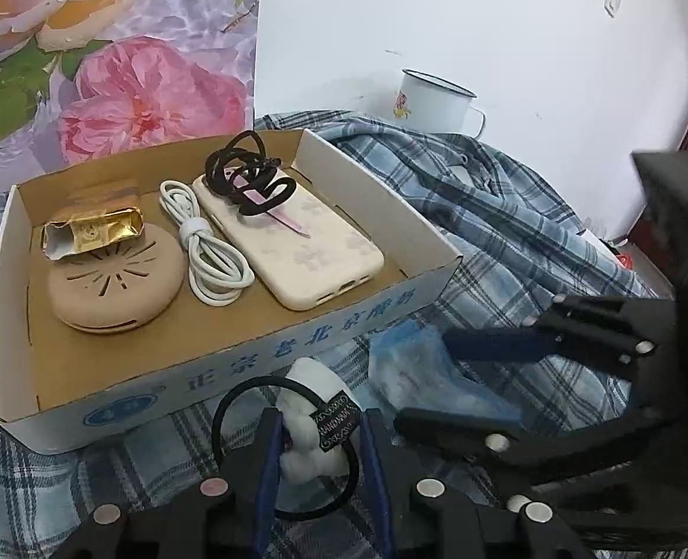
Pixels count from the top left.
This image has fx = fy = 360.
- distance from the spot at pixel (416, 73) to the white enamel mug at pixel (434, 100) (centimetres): 9.0
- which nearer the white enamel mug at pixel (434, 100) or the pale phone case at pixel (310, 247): pale phone case
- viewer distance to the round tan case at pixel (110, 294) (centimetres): 15.2
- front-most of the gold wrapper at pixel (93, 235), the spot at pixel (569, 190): gold wrapper at pixel (93, 235)
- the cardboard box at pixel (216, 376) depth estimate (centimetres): 13.3
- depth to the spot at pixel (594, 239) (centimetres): 41.7
